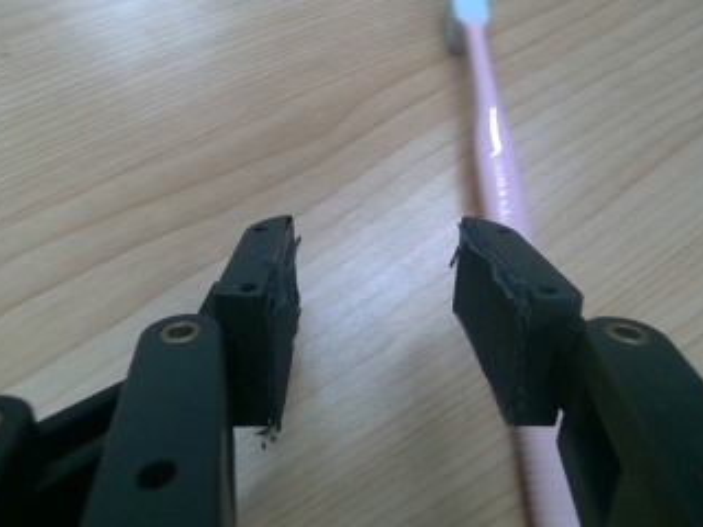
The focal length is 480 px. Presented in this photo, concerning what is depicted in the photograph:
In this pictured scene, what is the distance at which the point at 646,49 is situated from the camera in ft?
0.603

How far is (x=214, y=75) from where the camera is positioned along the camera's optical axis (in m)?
0.162

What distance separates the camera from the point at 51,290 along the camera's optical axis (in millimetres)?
127

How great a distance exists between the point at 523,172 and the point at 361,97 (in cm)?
6.0

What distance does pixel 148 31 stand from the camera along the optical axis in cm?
16.9

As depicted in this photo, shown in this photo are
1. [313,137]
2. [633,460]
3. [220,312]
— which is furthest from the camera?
[313,137]

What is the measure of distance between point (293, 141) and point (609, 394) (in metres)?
0.119

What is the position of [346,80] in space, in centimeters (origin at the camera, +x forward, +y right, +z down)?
(16.6, -0.2, -6.4)

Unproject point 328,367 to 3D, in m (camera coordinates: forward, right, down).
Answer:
(0.124, -0.006, 0.027)

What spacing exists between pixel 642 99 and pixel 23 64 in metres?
0.218

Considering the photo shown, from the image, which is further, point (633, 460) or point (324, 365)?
point (324, 365)

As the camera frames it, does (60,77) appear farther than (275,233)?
Yes

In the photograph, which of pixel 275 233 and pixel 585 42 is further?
pixel 585 42

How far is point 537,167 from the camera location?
0.156 meters

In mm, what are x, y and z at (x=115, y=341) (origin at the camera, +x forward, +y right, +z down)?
(123, -62, 20)

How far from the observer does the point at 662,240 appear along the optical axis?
0.484ft

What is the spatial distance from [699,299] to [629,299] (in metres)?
0.021

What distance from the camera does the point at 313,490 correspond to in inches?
4.39

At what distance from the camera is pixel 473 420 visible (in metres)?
0.121

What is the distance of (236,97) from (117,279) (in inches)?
2.83

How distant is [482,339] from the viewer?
0.091 meters

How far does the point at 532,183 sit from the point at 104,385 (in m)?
0.138

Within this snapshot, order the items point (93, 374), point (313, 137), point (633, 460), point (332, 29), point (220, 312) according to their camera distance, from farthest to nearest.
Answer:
1. point (332, 29)
2. point (313, 137)
3. point (93, 374)
4. point (220, 312)
5. point (633, 460)
